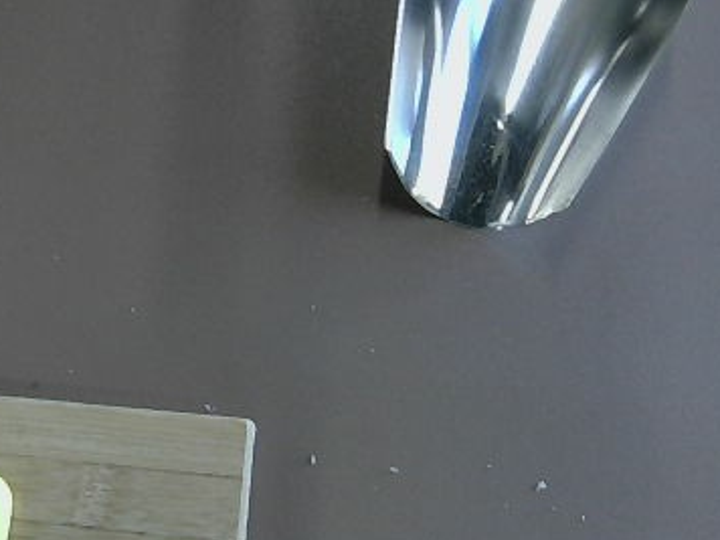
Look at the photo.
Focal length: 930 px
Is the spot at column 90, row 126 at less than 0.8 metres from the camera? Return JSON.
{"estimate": true}

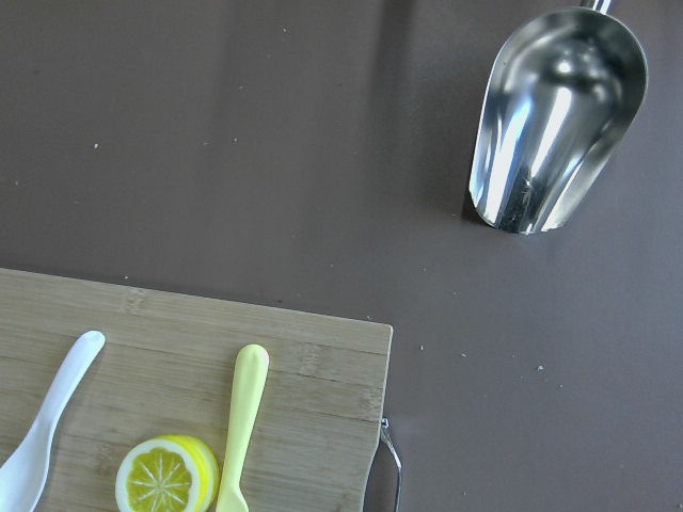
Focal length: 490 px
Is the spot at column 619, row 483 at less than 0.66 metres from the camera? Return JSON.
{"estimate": true}

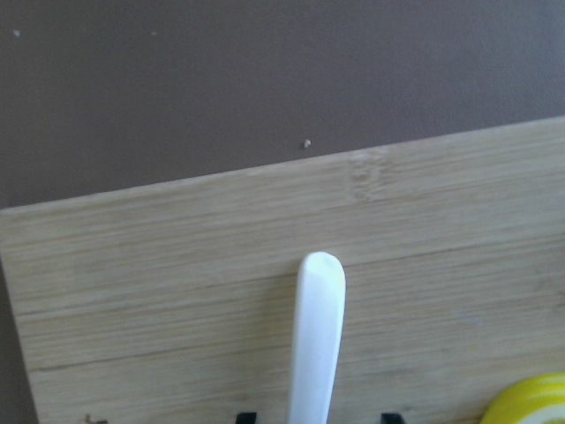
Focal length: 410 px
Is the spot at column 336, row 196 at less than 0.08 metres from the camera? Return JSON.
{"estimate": false}

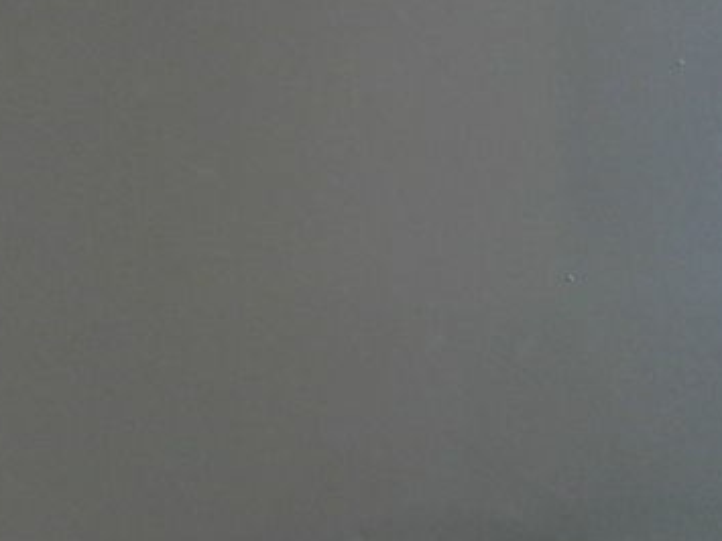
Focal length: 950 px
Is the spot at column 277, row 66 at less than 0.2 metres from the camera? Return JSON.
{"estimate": false}

